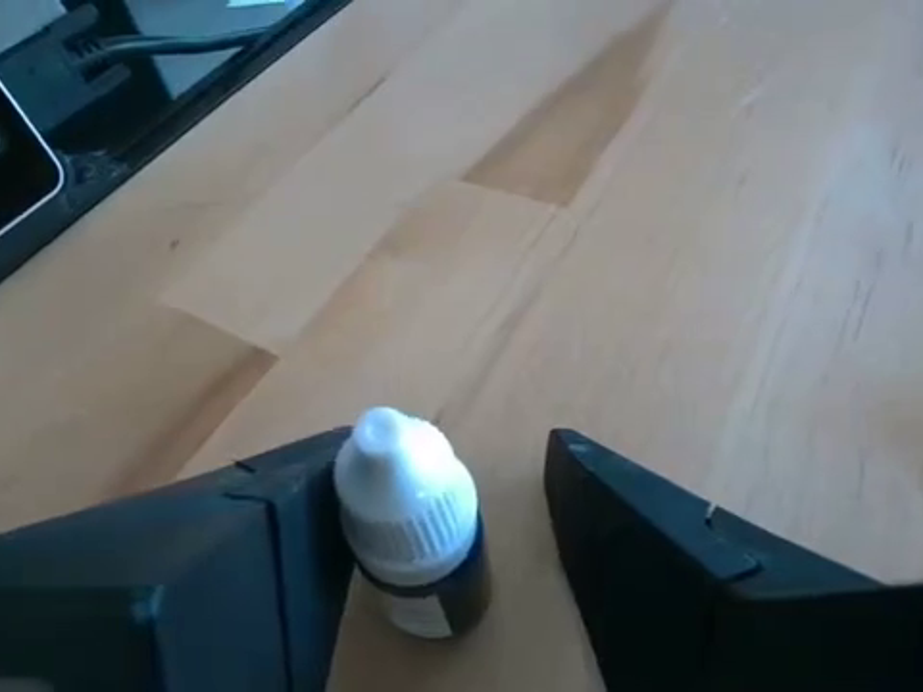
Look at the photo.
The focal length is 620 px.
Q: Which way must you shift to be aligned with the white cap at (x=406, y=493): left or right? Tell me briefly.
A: Pretty sure it's left.
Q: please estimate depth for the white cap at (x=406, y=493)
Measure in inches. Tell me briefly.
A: I'd say 3.0 in.
